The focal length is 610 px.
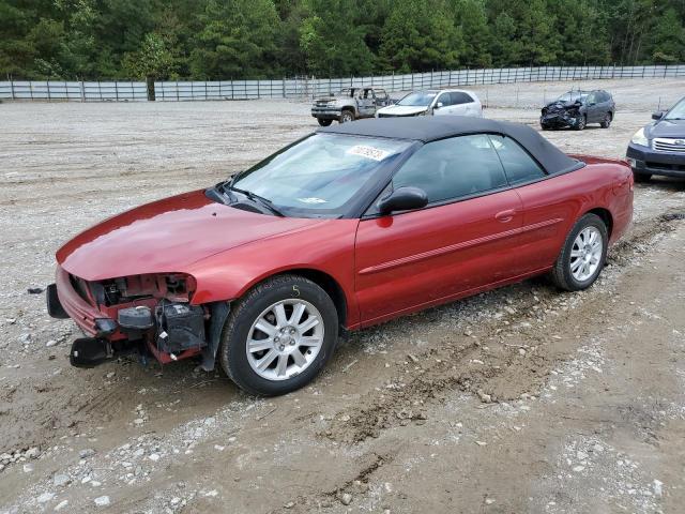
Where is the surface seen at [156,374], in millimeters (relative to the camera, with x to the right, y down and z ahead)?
(-1159, 731, 3805)

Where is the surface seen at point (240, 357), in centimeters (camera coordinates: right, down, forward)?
(-55, 54, 330)

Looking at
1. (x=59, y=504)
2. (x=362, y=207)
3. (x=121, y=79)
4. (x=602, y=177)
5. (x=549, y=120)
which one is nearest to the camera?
(x=59, y=504)

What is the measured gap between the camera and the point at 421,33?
7331cm

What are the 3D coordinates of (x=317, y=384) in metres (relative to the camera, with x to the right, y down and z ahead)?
(-0.15, 0.77, 3.68)

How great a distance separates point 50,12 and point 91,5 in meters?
3.90

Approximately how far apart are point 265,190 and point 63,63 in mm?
58536

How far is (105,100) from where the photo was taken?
140 feet

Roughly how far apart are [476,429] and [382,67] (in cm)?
7315

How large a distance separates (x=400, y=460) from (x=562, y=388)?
1.25m

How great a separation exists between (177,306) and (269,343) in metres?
0.56

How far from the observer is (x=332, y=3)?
67.0 metres

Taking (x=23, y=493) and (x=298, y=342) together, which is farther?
(x=298, y=342)

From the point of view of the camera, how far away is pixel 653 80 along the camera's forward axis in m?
67.1

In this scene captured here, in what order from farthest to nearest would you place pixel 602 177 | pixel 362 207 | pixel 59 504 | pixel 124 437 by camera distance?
pixel 602 177, pixel 362 207, pixel 124 437, pixel 59 504

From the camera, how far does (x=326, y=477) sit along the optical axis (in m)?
2.86

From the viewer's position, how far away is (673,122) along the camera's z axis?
10234 millimetres

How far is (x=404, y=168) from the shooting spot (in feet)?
13.2

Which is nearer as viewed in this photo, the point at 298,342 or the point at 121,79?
the point at 298,342

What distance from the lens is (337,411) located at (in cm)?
340

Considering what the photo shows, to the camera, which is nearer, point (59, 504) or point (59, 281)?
point (59, 504)

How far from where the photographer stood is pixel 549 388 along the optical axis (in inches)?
144

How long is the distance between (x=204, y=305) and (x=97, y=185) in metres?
8.14
